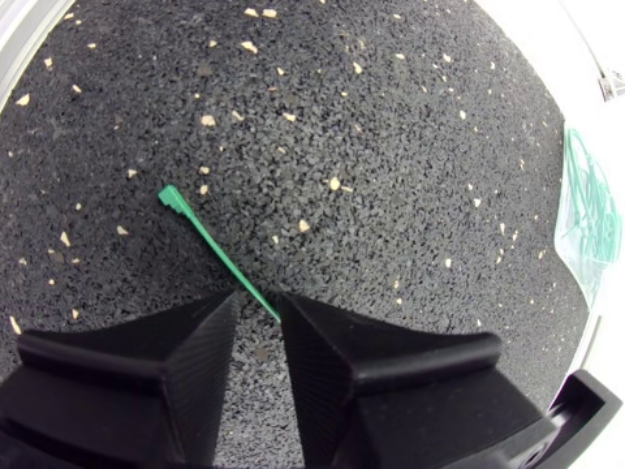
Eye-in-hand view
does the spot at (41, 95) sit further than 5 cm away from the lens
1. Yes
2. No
1.
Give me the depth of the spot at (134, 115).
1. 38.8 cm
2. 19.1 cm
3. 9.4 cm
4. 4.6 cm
3.
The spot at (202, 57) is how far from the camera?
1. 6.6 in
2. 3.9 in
2.
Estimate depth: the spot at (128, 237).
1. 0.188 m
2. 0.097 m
2.
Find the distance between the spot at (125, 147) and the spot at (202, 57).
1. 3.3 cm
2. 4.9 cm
2.
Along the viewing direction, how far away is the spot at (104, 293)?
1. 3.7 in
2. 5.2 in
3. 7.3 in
1.
